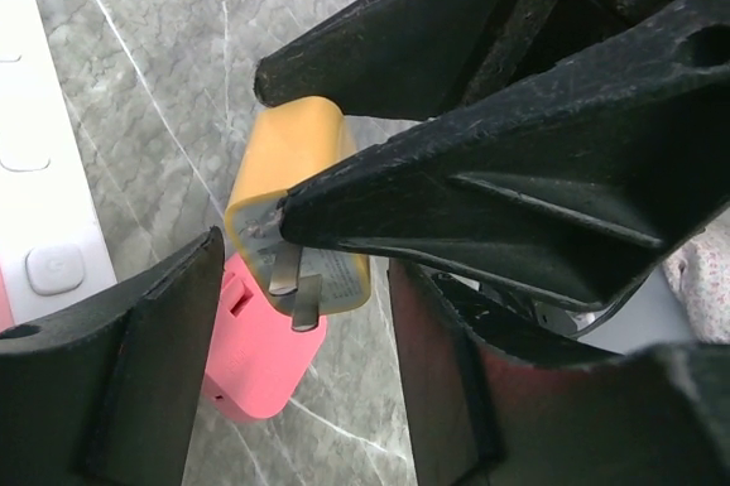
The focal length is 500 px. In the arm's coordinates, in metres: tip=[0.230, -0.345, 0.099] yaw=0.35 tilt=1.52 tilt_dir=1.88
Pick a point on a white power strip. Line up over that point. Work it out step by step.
White power strip: pixel (6, 179)
Going straight down, the gripper lands at: (304, 244)
Offset right in the picture ≈ -0.078 m
Offset up in the picture ≈ 0.018 m
Picture right, in the arm's axes = (cos(yaw), sin(yaw)) = (cos(0.35), sin(0.35)) = (0.939, 0.343)
Picture up, in the arm's axes = (-sin(yaw), cos(yaw)) = (-0.343, 0.939)
Move = offset right × picture right + offset up × picture up = -0.078 × (0.939, 0.343) + 0.018 × (-0.343, 0.939) = (-0.079, -0.010) m
Goal = tip + move = (0.230, -0.345) + (-0.079, -0.010) = (0.151, -0.355) m
Distance to move = √((-0.079)² + (-0.010)²) = 0.080 m
Lined up already (within 0.02 m)? 0.080 ≥ 0.02, so no
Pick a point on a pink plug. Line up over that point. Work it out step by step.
Pink plug: pixel (259, 359)
Going straight down, the gripper lands at: (304, 244)
Offset right in the picture ≈ 0.032 m, after correcting for the viewing angle (in raw pixels, the point is left of the landing spot)
Offset up in the picture ≈ -0.013 m
Picture right, in the arm's axes = (cos(yaw), sin(yaw)) = (cos(0.35), sin(0.35)) = (0.939, 0.343)
Picture up, in the arm's axes = (-sin(yaw), cos(yaw)) = (-0.343, 0.939)
Move = offset right × picture right + offset up × picture up = 0.032 × (0.939, 0.343) + (-0.013) × (-0.343, 0.939) = (0.035, -0.001) m
Goal = tip + move = (0.230, -0.345) + (0.035, -0.001) = (0.265, -0.346) m
Distance to move = √(0.035² + (-0.001)²) = 0.035 m
Lined up already (within 0.02 m)? 0.035 ≥ 0.02, so no
